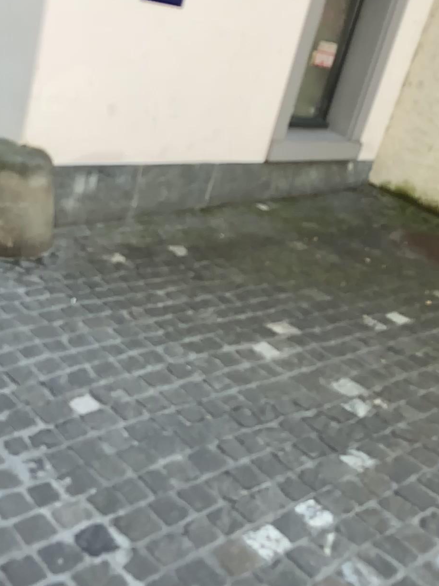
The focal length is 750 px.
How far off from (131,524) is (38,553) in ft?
0.86

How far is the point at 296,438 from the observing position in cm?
249

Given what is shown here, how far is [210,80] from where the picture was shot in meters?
4.08

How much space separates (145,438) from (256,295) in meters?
1.35

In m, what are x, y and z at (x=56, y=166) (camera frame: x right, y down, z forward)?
(-0.78, -0.60, 3.52)

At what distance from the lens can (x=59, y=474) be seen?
2102 mm

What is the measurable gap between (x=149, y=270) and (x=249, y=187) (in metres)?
1.60

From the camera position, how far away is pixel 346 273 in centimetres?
408

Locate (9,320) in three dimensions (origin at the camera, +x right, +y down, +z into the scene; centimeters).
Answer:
(-80, 10, 283)

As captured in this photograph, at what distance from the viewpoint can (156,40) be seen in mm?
3689

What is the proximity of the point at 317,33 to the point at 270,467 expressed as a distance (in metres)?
3.27

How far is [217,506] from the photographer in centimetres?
211

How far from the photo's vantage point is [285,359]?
2996mm

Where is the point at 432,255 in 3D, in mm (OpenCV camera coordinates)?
(1328, -234, 4722)

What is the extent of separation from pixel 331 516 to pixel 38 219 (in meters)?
1.93

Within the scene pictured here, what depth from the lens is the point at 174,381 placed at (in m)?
2.67

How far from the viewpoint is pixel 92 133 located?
143 inches
